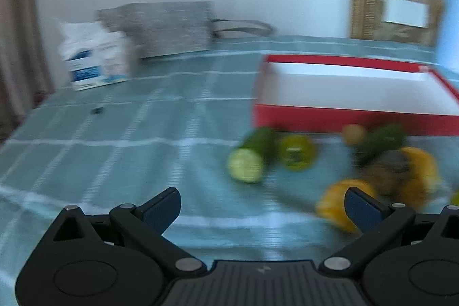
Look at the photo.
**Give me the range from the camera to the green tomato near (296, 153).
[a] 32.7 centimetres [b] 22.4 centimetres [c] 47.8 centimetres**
b

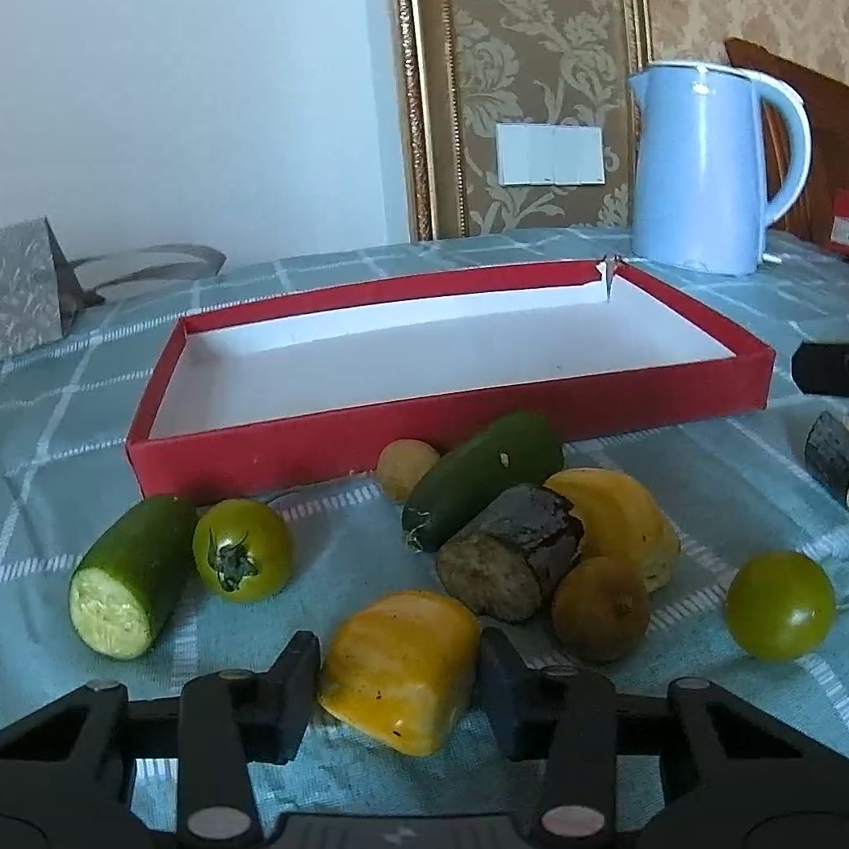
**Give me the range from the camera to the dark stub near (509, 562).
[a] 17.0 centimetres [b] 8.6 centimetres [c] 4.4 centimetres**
a

